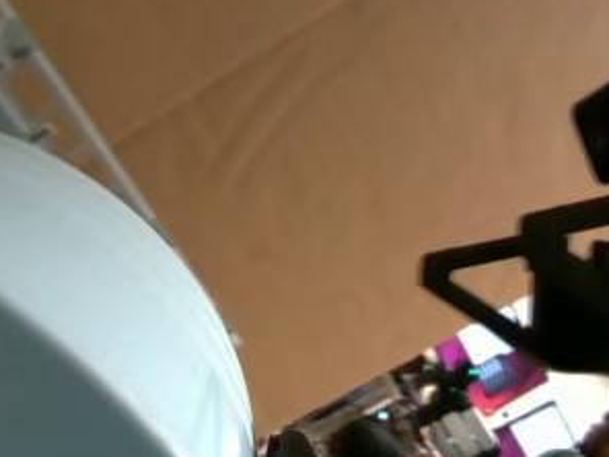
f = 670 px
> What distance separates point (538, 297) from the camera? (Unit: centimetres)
Approximately 31.0 cm.
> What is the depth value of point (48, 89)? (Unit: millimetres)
It's about 506 mm away.
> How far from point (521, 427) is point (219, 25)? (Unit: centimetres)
Straight line: 267.9 cm.
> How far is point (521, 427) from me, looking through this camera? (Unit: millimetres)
I'd say 2916 mm.
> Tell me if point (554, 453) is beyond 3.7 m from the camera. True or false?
False
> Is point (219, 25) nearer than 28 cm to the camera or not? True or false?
False
